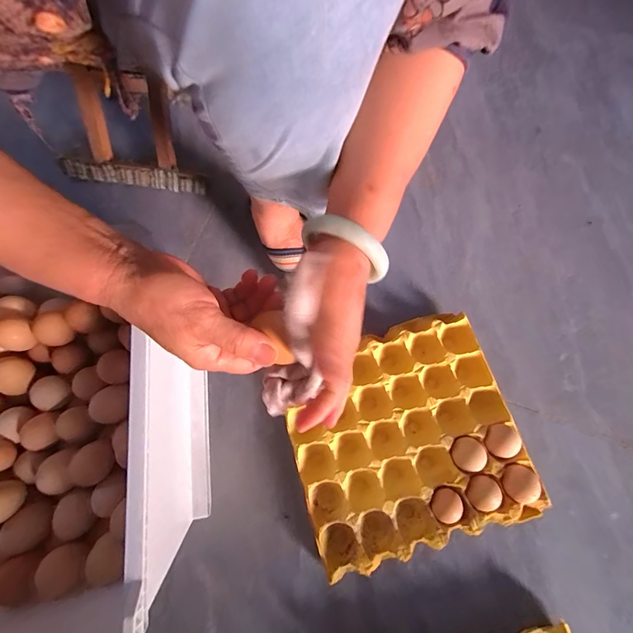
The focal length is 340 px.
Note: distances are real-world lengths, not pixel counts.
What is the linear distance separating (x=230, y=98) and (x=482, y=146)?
0.591 m

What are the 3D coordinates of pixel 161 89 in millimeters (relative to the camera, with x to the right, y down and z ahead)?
(-234, -342, 520)

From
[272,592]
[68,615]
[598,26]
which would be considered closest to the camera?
[68,615]

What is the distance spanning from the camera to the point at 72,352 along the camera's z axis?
1.393 ft

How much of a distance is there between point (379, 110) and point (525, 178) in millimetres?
486

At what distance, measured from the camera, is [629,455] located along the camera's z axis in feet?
1.541

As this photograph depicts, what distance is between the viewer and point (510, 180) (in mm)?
603

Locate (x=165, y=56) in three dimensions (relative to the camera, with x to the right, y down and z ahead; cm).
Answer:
(-7.6, -13.1, 17.4)

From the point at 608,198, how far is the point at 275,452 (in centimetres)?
69.1

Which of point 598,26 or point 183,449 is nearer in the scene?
point 183,449

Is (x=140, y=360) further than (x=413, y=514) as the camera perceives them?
No

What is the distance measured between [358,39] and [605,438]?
0.578 m

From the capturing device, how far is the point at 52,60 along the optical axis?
0.250m

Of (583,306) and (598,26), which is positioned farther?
(598,26)

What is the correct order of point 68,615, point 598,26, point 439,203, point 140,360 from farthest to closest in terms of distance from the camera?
point 598,26, point 439,203, point 68,615, point 140,360

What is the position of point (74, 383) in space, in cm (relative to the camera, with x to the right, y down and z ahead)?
(-28.6, 7.9, 40.8)

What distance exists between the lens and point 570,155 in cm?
61.7

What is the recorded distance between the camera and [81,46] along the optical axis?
0.880 ft

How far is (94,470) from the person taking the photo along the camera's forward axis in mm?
382

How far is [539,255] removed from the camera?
1.866 feet

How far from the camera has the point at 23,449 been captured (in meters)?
0.395

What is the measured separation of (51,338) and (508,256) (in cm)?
65.7

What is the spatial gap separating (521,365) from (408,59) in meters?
0.437
